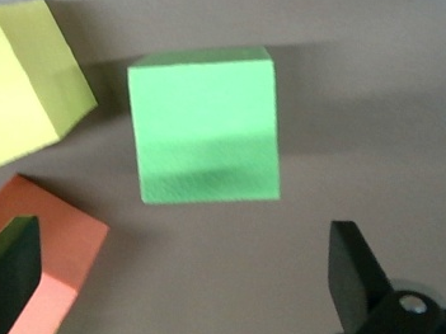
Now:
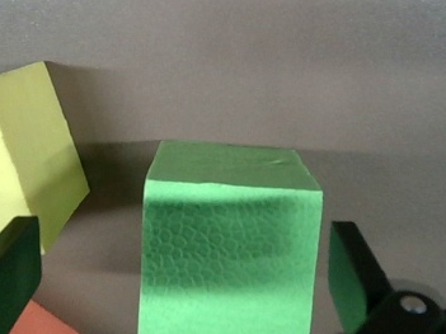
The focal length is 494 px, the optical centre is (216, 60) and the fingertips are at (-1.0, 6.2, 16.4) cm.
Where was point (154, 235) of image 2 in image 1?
[143, 113]
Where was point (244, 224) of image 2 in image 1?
[213, 95]
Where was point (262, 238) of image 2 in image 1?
[229, 105]
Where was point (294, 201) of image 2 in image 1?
[250, 71]
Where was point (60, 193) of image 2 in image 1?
[69, 100]
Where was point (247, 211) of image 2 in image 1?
[214, 84]
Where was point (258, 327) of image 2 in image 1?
[236, 178]
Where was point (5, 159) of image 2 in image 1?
[18, 67]
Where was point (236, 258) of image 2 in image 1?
[211, 124]
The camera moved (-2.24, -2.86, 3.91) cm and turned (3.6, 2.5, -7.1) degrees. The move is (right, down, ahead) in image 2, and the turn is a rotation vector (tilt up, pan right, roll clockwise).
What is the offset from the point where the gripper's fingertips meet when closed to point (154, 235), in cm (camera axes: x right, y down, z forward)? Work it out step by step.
In image 1: (143, 113)
Lens distortion: small
Corrected for the turn = (143, 113) rotated by (-3.6, -2.5, 7.1) degrees = (112, 134)
Parallax in y = 134 − 235 = -101 px
Pixels from centre = 134 − 60 = 74 px
Depth = (focal length × move down − pixels from centre × move ahead) / parallax = (494 × (-2.86) − 74 × 3.91) / (-101) = (-1412.84 − 289.34) / (-101) = -1702.18 / (-101) = 16.9 cm
Right of the camera = (x − centre x) × depth / focal length = (154 − 216) × 16.9 / 494 = -2.1 cm
Down from the camera = (y − centre y) × depth / focal length = (235 − 60) × 16.9 / 494 = 6.0 cm
From the fingertips = (right, down, depth) − fingertips = (-2.1, 6.0, 16.9) − (-1.0, 6.2, 16.4) = (-1.1, -0.2, 0.5) cm
Would the fingertips close on that exact spot? yes
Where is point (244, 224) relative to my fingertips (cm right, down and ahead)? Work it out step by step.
In image 1: (213, 95)
Lens distortion: small
Corrected for the turn = (213, 95) rotated by (-3.6, -2.5, 7.1) degrees = (185, 124)
Parallax in y = 124 − 224 = -100 px
Pixels from centre = 124 − 60 = 64 px
Depth = (focal length × move down − pixels from centre × move ahead) / parallax = (494 × (-2.86) − 64 × 3.91) / (-100) = (-1412.84 − 250.24) / (-100) = -1663.08 / (-100) = 16.6 cm
Right of the camera = (x − centre x) × depth / focal length = (244 − 216) × 16.6 / 494 = 0.9 cm
Down from the camera = (y − centre y) × depth / focal length = (224 − 60) × 16.6 / 494 = 5.5 cm
From the fingertips = (right, down, depth) − fingertips = (0.9, 5.5, 16.6) − (-1.0, 6.2, 16.4) = (1.9, -0.7, 0.2) cm
Would the fingertips close on that exact spot? maybe
